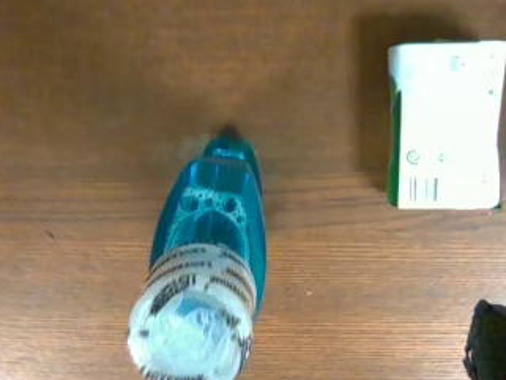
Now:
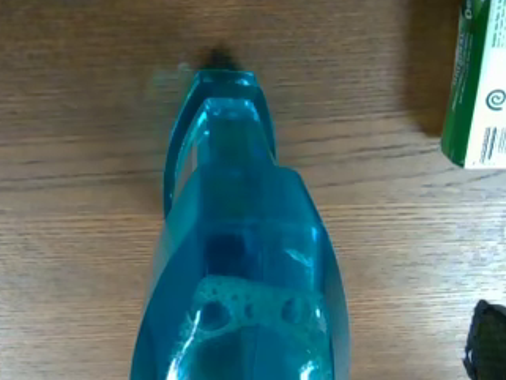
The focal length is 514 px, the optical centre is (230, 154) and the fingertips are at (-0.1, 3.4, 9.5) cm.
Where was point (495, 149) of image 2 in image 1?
[418, 193]
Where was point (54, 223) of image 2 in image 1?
[109, 247]
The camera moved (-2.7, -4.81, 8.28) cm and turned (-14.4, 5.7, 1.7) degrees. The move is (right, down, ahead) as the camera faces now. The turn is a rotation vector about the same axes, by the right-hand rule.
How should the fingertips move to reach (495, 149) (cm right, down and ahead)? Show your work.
In image 1: (418, 193)
Lens distortion: small
Without the rotation = (418, 193) rotated by (14.4, -5.7, -1.7) degrees = (363, 59)
Parallax in x = 363 - 495 = -132 px
Pixels from centre = 363 - 230 = 133 px
Depth = (focal length * move right - pixels from centre * move ahead) / parallax = (514 * (-2.7) - 133 * 8.28) / (-132) = (-1387.8 - 1101.24) / (-132) = -2489.04 / (-132) = 18.9 cm
Right of the camera = (x - centre x) * depth / focal length = (495 - 230) * 18.9 / 514 = 9.7 cm
Down from the camera = (y - centre y) * depth / focal length = (149 - 154) * 18.9 / 514 = -0.2 cm
Offset = (right, down, depth) - fingertips = (9.7, -0.2, 18.9) - (-0.1, 3.4, 9.5) = (9.8, -3.6, 9.4) cm
Is that point where the fingertips would close? no
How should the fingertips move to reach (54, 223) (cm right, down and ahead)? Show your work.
In image 1: (109, 247)
Lens distortion: small
Without the rotation = (109, 247) rotated by (14.4, -5.7, -1.7) degrees = (56, 122)
Parallax in y = 122 - 223 = -101 px
Pixels from centre = 122 - 154 = -32 px
Depth = (focal length * move down - pixels from centre * move ahead) / parallax = (514 * (-4.81) - (-32) * 8.28) / (-101) = (-2472.34 - (-264.96)) / (-101) = -2207.38 / (-101) = 21.9 cm
Right of the camera = (x - centre x) * depth / focal length = (54 - 230) * 21.9 / 514 = -7.5 cm
Down from the camera = (y - centre y) * depth / focal length = (223 - 154) * 21.9 / 514 = 2.9 cm
Offset = (right, down, depth) - fingertips = (-7.5, 2.9, 21.9) - (-0.1, 3.4, 9.5) = (-7.4, -0.5, 12.4) cm
Is that point where the fingertips would close? no
